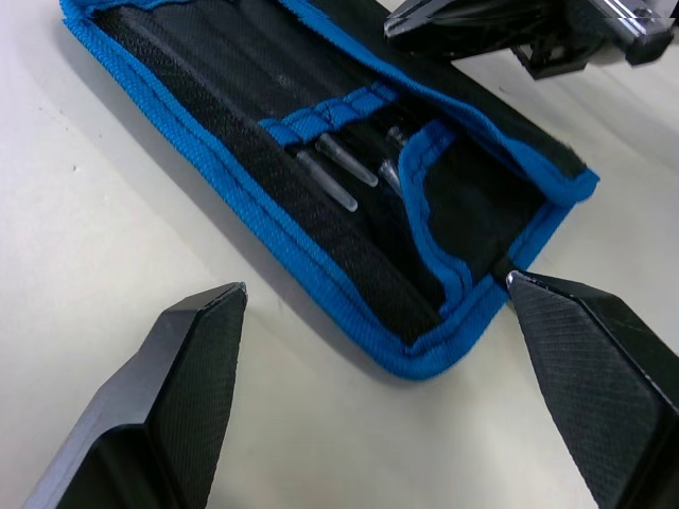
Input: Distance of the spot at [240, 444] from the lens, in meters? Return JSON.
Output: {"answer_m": 0.090}
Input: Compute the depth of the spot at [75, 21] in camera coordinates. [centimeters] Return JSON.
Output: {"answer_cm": 12.4}
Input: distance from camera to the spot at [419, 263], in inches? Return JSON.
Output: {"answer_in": 4.6}
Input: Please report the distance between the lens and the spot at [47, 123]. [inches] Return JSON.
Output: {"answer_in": 4.6}
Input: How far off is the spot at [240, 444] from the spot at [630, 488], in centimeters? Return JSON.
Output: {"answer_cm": 7.1}
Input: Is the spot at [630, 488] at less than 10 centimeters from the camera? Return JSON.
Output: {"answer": true}
